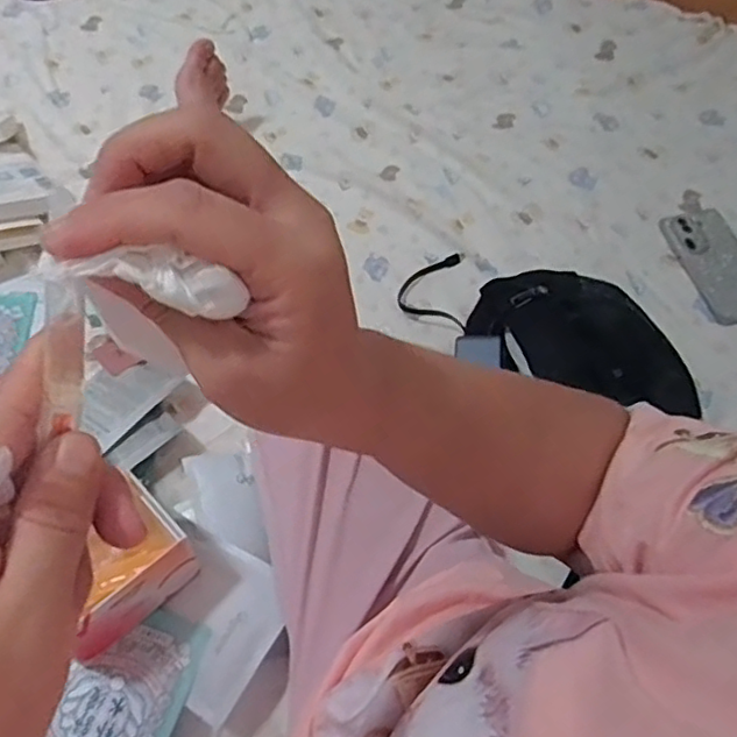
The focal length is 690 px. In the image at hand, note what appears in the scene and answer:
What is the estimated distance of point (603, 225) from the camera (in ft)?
2.841

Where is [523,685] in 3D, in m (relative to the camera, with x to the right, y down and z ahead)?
(0.062, 0.126, 0.270)

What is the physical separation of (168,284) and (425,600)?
1.133 ft

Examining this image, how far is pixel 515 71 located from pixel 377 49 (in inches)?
8.77

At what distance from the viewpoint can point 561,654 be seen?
26.5 cm

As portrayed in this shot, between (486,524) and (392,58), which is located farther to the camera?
(392,58)

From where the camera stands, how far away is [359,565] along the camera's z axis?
1.812ft

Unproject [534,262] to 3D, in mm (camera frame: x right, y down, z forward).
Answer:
(201, -128, 827)

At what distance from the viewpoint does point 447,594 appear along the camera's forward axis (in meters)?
0.479

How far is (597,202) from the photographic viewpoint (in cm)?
88.2

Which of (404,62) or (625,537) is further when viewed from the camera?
(404,62)

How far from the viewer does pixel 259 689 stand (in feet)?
1.943

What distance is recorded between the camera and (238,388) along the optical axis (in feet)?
0.710

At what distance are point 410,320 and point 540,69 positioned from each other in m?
0.566

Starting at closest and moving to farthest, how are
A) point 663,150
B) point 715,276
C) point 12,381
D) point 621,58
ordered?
point 12,381, point 715,276, point 663,150, point 621,58

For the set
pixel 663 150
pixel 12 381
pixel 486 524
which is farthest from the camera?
pixel 663 150

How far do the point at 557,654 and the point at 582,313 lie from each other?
49.6cm

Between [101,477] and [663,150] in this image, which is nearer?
[101,477]

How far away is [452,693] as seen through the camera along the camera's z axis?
0.309m

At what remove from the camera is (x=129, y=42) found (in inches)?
44.76

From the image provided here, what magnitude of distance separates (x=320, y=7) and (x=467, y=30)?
10.03 inches

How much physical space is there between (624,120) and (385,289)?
465 mm

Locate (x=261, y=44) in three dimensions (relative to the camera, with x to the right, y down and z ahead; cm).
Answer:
(-17.5, -53.2, 115.3)
